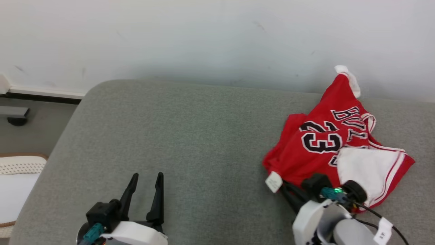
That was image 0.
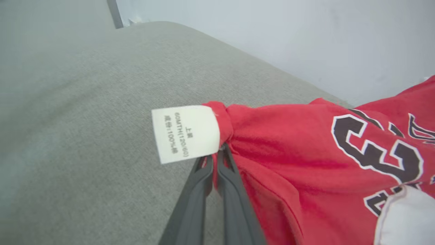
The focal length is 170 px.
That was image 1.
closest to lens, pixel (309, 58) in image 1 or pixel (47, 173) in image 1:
pixel (47, 173) in image 1
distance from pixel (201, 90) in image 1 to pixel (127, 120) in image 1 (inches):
4.2
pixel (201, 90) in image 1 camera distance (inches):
9.5
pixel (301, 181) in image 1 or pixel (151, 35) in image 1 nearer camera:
pixel (301, 181) in image 1
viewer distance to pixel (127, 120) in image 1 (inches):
8.1
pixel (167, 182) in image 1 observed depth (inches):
6.2
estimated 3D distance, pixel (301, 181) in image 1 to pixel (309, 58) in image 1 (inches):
18.2
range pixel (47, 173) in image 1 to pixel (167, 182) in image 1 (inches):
5.2
